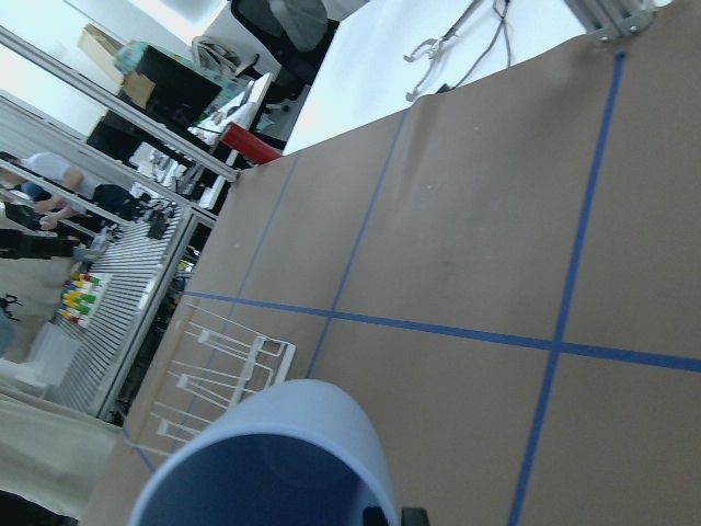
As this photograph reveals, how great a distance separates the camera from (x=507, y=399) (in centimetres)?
48.0

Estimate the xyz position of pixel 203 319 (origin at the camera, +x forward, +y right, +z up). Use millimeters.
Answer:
(1138, -332, -131)

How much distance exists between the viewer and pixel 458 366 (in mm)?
541

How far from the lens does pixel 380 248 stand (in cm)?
74.4

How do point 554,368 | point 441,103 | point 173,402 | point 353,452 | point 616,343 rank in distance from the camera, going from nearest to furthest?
1. point 353,452
2. point 616,343
3. point 554,368
4. point 441,103
5. point 173,402

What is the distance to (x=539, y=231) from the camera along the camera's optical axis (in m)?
0.538

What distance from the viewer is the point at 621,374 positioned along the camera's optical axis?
41.2cm

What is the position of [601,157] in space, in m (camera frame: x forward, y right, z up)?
(0.520, 0.259, 0.107)

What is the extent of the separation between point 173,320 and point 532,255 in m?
1.026

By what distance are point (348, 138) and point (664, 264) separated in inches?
26.13

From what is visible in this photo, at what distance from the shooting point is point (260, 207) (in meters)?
1.177

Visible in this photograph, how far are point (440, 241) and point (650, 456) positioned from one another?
0.343m

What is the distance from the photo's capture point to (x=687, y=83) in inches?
19.01

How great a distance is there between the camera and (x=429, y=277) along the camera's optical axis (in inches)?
24.99

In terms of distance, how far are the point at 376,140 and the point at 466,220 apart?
323mm

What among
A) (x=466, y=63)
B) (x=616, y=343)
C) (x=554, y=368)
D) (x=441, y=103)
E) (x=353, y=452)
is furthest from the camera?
(x=466, y=63)

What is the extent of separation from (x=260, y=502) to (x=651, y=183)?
1.448 feet

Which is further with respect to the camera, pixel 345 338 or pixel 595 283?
pixel 345 338

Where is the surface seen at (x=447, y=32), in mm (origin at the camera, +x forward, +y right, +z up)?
(932, 178, 423)

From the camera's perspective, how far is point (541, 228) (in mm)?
538

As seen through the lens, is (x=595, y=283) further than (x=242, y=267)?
No

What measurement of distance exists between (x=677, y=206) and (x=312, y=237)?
1.958ft

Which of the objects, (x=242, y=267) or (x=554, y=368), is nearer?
(x=554, y=368)
